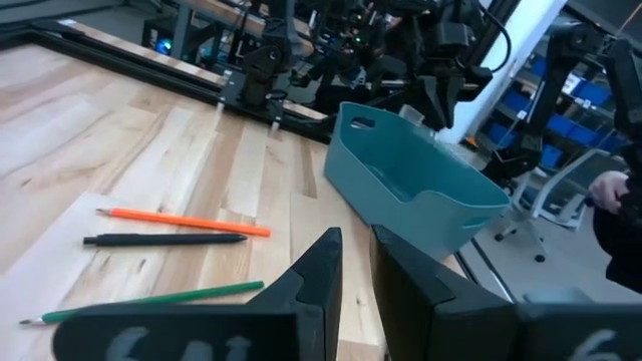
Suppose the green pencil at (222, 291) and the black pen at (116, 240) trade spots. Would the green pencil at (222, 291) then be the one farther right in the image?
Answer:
no
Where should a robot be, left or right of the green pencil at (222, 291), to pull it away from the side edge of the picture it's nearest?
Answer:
right
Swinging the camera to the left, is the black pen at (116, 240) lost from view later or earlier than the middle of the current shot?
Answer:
later
